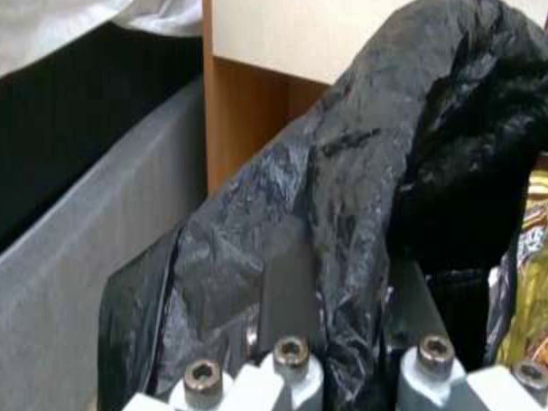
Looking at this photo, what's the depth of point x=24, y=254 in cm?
Close to 44.3 cm.
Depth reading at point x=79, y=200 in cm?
Somewhere near 50.8 cm.
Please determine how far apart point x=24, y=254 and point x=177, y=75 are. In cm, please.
Around 32.5 cm.
